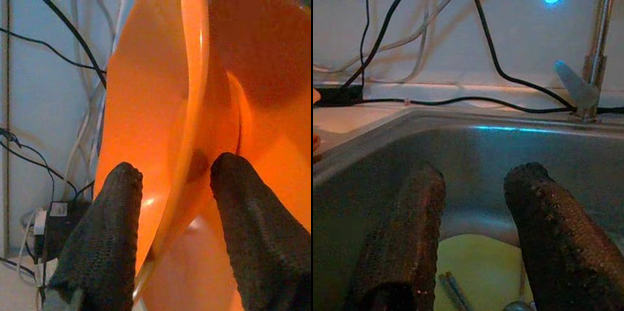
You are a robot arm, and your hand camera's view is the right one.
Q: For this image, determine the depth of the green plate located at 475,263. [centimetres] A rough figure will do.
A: The depth is 37 cm.
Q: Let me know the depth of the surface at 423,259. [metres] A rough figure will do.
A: Close to 0.06 m.
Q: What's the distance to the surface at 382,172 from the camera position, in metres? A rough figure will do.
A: Somewhere near 0.33 m.
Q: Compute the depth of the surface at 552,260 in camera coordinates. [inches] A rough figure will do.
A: Roughly 3 in from the viewpoint.
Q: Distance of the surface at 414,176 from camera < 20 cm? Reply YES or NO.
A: YES
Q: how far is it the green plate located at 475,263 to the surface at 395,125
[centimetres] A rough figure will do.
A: Approximately 22 cm.
